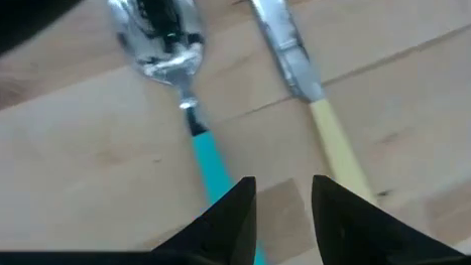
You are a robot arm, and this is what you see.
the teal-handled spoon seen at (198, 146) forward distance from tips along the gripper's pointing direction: 54 millimetres
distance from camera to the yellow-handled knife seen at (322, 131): 178 millimetres
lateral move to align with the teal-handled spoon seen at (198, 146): 40 millimetres left
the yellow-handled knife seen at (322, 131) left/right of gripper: right
